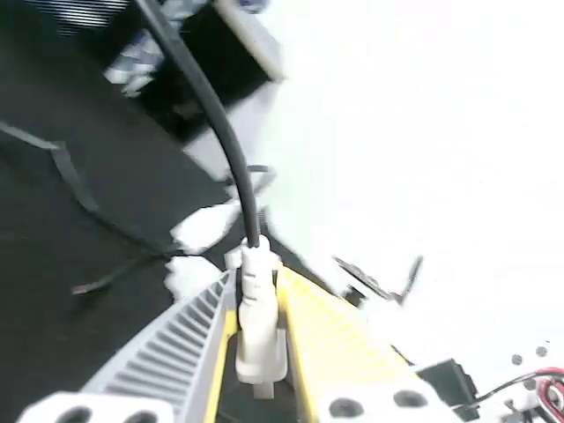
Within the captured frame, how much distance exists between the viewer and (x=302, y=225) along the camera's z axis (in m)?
1.053

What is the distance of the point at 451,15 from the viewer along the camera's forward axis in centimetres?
91.1

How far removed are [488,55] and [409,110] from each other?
18.9cm

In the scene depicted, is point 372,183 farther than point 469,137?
Yes

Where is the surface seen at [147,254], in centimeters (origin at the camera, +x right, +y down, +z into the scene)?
(-9.7, 3.7, 31.3)

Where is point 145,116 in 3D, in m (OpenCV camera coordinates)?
(-0.137, -0.097, 0.435)

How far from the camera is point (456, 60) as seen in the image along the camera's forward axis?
0.890m

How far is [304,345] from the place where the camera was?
0.307ft

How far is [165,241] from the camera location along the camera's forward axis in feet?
1.113

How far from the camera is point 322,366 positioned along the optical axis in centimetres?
8.6

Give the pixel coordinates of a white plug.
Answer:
(257, 330)

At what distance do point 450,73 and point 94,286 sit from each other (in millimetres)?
886

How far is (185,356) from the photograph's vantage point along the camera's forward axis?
87 millimetres

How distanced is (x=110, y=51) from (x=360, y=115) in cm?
63.8

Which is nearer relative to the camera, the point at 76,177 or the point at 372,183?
the point at 76,177

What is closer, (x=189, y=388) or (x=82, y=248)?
(x=189, y=388)

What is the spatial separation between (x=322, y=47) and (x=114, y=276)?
0.992 meters

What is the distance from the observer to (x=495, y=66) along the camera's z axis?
845 mm
